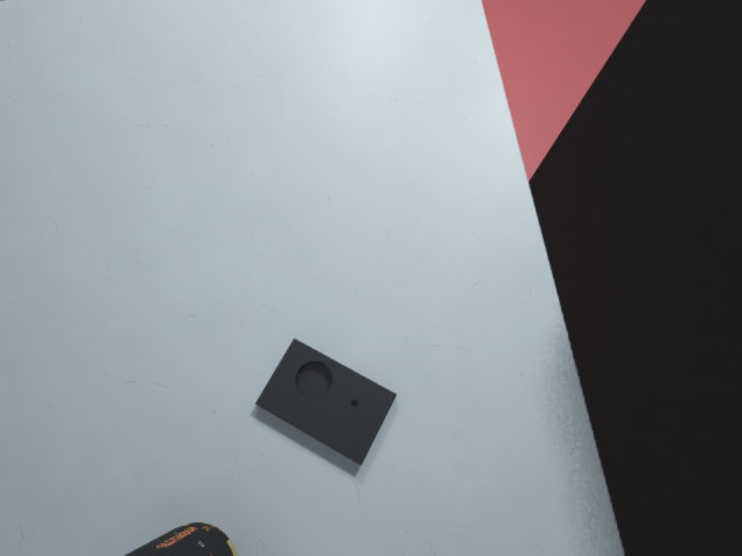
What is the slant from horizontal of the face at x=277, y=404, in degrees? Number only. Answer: 0
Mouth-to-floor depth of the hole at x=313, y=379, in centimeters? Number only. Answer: 0.7
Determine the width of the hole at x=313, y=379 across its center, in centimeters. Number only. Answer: 3.2
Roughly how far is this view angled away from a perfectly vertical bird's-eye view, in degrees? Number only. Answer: 18
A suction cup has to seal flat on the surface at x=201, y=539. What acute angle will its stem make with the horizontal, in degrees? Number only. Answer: 0
